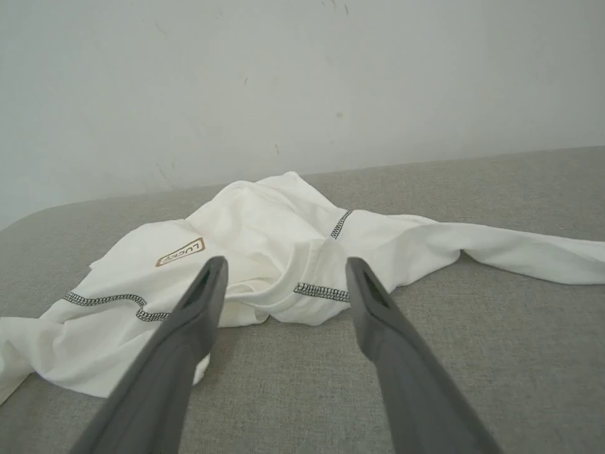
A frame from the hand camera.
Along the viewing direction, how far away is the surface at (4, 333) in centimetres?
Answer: 22.1
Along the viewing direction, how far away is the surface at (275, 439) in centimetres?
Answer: 17.6
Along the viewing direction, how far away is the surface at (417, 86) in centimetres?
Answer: 50.4
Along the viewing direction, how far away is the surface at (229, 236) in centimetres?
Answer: 29.3
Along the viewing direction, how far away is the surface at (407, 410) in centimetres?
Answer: 6.5
